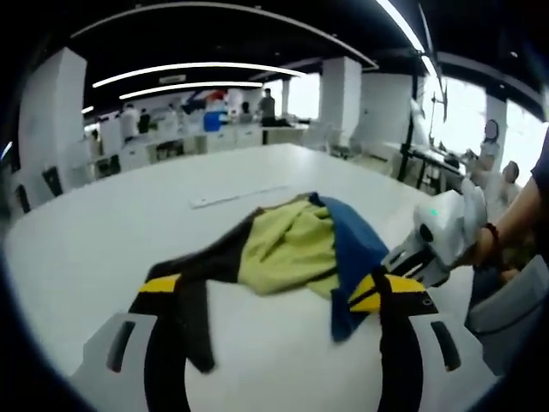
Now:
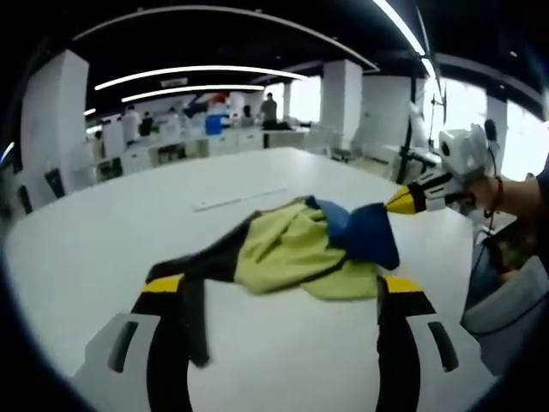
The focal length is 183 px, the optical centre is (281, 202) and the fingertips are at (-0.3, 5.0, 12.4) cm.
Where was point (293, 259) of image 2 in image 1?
[299, 258]
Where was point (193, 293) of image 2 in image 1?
[194, 293]
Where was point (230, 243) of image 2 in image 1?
[232, 242]
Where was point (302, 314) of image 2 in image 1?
[307, 315]
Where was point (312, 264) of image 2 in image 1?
[318, 263]
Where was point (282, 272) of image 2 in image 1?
[288, 272]
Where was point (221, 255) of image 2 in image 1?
[223, 254]
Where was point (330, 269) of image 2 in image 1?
[337, 269]
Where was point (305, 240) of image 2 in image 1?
[311, 238]
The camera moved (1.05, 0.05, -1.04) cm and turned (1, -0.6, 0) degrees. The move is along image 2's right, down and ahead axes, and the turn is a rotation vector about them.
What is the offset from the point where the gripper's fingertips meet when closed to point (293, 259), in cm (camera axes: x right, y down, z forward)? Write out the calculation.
In image 1: (299, 258)
Lens distortion: small
Without the rotation = (299, 258) rotated by (-1, 0.6, 0) degrees = (301, 262)
Disparity in x = 301 - 293 = 8 px, too small to triangulate
Depth ≈ 29.7 cm
Right of the camera ≈ 2.1 cm
Down from the camera ≈ 9.7 cm
From the fingertips = (right, down, depth) - fingertips = (2.1, 9.7, 29.7) - (-0.3, 5.0, 12.4) = (2.4, 4.7, 17.3) cm
Between the fingers? no
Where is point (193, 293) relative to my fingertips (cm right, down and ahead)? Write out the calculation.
In image 1: (194, 293)
Lens distortion: too large to triangulate
Depth ≈ 21.9 cm
Right of the camera ≈ -12.7 cm
Down from the camera ≈ 13.2 cm
From the fingertips = (right, down, depth) - fingertips = (-12.7, 13.2, 21.9) - (-0.3, 5.0, 12.4) = (-12.4, 8.2, 9.5) cm
Between the fingers? no
